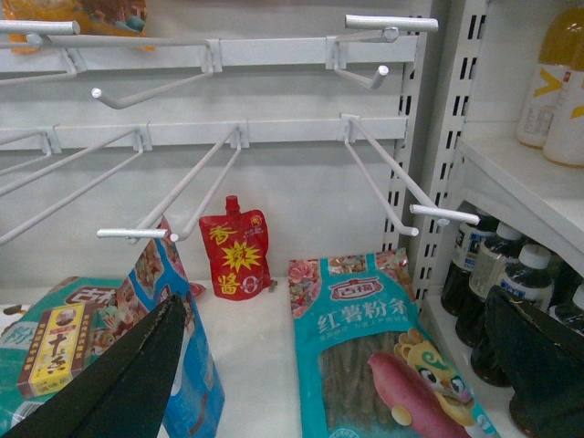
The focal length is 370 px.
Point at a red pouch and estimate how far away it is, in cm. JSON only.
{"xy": [234, 236], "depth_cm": 54.6}
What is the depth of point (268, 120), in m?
0.480
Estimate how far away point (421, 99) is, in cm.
53.0
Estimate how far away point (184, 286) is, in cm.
38.1
